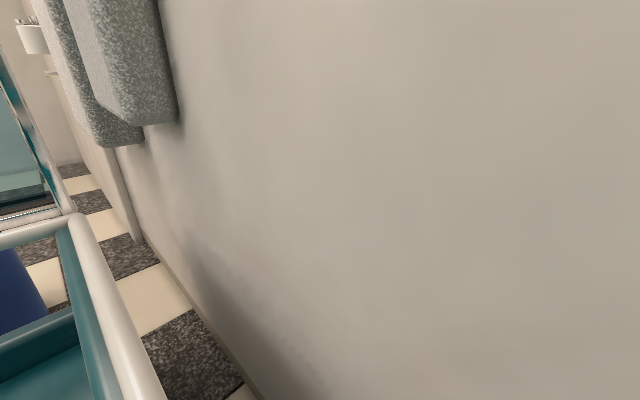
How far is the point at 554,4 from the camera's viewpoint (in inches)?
5.45

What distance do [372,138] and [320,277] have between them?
212mm

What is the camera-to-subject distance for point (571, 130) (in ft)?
0.487

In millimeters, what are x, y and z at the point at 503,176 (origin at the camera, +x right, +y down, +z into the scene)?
(120, -15, 178)

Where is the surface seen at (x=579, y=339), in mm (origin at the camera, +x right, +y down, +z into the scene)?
(168, 90, 176)

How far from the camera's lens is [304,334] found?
462 mm

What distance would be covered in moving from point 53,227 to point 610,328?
3.139 feet

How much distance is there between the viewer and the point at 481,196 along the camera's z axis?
0.192 meters

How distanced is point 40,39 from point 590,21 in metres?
1.554

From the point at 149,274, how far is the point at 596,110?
1.557 metres

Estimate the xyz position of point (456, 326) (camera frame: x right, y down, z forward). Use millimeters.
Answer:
(120, 112, 240)

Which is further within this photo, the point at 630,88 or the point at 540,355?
the point at 540,355

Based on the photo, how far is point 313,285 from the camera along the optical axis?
392mm

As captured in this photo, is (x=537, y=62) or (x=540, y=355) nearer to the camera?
(x=537, y=62)

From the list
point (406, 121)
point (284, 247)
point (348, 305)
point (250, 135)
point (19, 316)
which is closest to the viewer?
point (406, 121)

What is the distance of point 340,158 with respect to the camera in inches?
10.90

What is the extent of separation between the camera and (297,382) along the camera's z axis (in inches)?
21.81

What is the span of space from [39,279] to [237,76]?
5.154ft

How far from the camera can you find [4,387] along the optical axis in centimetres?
66.0

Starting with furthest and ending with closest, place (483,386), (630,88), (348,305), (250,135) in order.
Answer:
(250,135) > (348,305) > (483,386) > (630,88)

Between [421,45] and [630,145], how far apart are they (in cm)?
12.8

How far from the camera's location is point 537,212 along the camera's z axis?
171 mm
